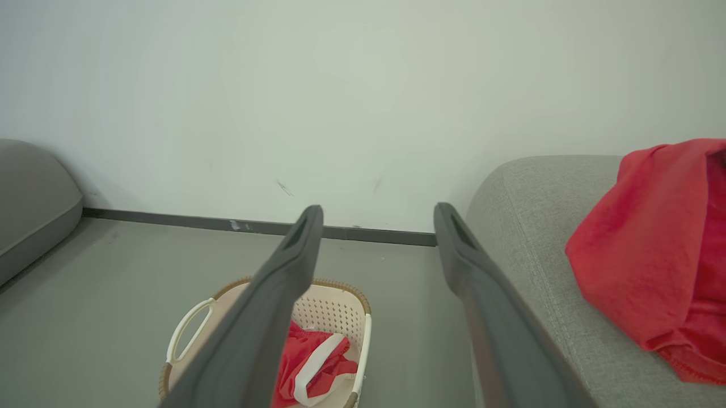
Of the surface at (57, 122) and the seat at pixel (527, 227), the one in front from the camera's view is the seat at pixel (527, 227).
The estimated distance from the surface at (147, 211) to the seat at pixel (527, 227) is 43 inches.
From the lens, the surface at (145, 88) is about 26 inches away.
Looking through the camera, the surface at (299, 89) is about 23 inches away.
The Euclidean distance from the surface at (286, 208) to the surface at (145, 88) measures 17 inches.
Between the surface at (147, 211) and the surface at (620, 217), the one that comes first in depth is the surface at (620, 217).
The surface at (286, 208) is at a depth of 31 inches.
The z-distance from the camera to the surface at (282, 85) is 23 inches.
